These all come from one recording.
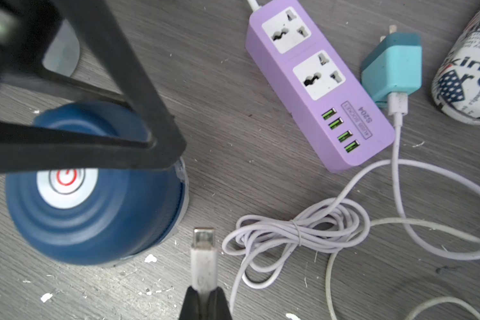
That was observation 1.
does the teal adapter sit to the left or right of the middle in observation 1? Right
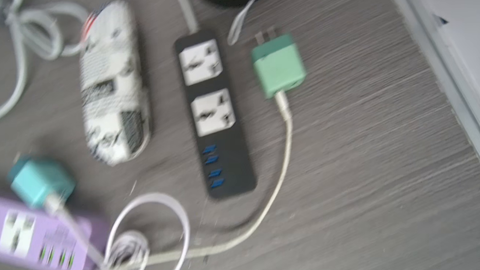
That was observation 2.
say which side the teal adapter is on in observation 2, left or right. Left
